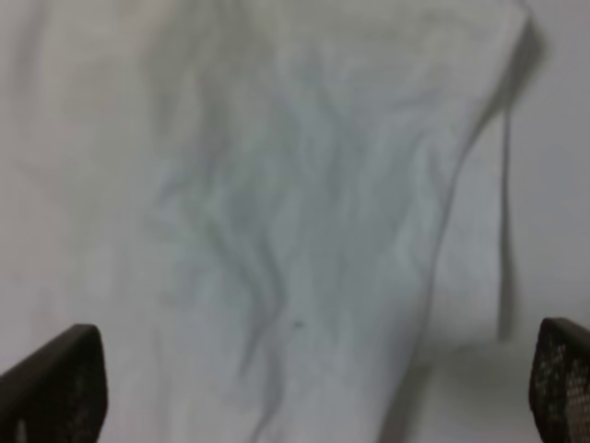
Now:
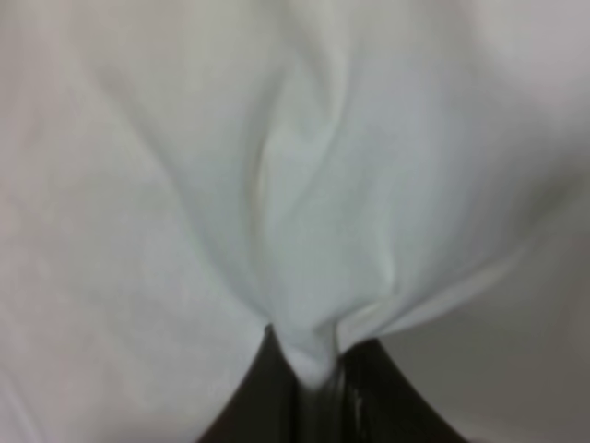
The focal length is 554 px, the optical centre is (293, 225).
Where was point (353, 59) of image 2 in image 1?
[512, 75]
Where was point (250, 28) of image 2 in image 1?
[448, 71]
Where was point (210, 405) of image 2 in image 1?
[451, 303]
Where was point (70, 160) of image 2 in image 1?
[353, 161]
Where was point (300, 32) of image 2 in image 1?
[478, 67]
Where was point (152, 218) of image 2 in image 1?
[402, 188]
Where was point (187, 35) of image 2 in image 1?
[413, 82]
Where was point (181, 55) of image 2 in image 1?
[410, 93]
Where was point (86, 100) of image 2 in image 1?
[360, 127]
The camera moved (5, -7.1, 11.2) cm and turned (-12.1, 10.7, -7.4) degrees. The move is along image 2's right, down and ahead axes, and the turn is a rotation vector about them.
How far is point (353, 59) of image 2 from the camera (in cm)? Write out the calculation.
Match in image 1: (512, 75)
Lens distortion: small
With the camera's turn undone = (512, 75) rotated by (12.1, -10.7, 7.4) degrees = (436, -22)
Shift in x = 436 - 353 = 83 px
Pixels from centre = 436 - 293 = 143 px
Depth = (focal length × move right - pixels from centre × move ahead) / shift = (554 × 5 - 143 × 11.2) / 83 = (2770 - 1601.6) / 83 = 1168.4 / 83 = 14.1 cm
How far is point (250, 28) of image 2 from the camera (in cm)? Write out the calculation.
Match in image 1: (448, 71)
Lens distortion: small
With the camera's turn undone = (448, 71) rotated by (12.1, -10.7, 7.4) degrees = (375, -40)
Shift in x = 375 - 250 = 125 px
Pixels from centre = 375 - 293 = 82 px
Depth = (focal length × move right - pixels from centre × move ahead) / shift = (554 × 5 - 82 × 11.2) / 125 = (2770 - 918.4) / 125 = 1851.6 / 125 = 14.8 cm
